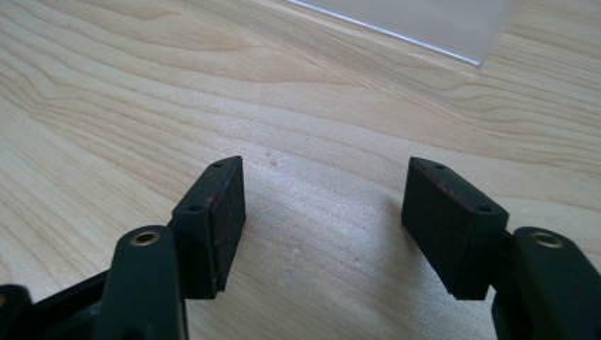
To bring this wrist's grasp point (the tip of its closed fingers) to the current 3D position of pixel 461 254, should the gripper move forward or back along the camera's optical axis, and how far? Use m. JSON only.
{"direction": "back", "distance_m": 0.041}

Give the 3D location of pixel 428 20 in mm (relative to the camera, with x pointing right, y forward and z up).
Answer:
(69, 165, 80)

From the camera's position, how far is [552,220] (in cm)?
11.7

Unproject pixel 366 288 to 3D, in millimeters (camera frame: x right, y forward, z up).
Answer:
(23, 105, -40)

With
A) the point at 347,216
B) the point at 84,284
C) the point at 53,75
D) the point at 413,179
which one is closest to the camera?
the point at 84,284

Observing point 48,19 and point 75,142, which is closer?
point 75,142

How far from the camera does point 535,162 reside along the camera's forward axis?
0.13m

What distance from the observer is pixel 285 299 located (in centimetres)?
10.3

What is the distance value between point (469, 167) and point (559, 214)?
0.04m

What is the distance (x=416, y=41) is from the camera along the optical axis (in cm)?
16.1

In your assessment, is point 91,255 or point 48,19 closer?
point 91,255

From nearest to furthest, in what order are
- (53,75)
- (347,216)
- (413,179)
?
(413,179) → (347,216) → (53,75)

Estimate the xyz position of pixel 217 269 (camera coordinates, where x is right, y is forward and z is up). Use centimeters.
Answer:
(-1.9, 7.1, -2.3)

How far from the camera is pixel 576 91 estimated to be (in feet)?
0.49

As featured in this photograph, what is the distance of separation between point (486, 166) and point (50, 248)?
0.17 meters

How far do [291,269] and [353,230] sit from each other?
27mm

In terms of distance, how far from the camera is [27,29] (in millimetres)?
164

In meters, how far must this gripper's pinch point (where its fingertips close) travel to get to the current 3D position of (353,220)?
0.02

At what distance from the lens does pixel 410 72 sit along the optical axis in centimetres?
15.1

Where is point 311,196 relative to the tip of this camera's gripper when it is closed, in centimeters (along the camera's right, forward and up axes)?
(-0.5, 0.7, -0.4)

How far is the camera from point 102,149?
0.13 m

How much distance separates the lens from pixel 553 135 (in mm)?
136

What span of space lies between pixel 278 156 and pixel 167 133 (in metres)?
0.05

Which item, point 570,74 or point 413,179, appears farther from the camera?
point 570,74

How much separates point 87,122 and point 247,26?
0.09 m

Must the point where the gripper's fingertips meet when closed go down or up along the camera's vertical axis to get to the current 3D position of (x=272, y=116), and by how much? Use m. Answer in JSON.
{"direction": "up", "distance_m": 0.030}

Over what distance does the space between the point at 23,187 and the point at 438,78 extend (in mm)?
186
